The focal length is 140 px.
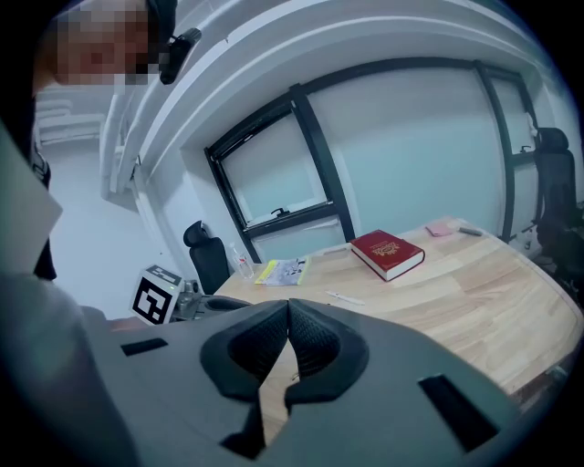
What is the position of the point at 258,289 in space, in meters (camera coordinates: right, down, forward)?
(-0.151, 0.288, 0.629)

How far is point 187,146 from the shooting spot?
881 millimetres

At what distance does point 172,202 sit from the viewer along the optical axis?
1094 mm

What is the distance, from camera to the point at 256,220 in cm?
128.1

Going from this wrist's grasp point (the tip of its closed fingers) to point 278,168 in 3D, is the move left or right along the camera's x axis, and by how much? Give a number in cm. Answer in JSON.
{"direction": "left", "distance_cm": 8.1}

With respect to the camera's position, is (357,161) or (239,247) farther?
(239,247)

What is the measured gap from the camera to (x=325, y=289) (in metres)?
0.47

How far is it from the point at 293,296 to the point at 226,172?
1.23 m

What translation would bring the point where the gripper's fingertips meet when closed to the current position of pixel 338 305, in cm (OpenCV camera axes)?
(15.8, 18.0, 27.7)

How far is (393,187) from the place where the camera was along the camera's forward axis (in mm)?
831

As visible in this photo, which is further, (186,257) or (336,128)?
(186,257)

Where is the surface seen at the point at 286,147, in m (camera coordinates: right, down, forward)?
(-0.028, -0.639, 0.954)

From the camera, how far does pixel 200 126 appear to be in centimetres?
73.9

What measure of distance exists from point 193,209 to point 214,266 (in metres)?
0.52

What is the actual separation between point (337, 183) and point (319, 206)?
21.6cm

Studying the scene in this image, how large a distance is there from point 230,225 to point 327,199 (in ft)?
2.88

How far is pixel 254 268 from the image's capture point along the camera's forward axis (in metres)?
0.88

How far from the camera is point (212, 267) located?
1.01 m

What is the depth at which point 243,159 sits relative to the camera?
1.08m

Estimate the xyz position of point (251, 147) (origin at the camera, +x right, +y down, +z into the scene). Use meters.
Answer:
(-0.320, -0.698, 1.021)

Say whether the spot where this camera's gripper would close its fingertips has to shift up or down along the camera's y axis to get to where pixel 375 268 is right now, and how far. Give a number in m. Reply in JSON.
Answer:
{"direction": "down", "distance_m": 0.083}

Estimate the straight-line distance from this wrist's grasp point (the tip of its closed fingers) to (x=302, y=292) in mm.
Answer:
446

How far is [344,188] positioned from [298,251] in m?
0.68

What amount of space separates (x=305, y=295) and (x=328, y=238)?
2.347 ft

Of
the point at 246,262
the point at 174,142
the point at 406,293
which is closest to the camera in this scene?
the point at 406,293

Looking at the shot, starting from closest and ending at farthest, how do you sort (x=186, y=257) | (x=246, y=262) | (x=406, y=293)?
(x=406, y=293) < (x=246, y=262) < (x=186, y=257)

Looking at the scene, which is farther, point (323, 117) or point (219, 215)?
point (219, 215)
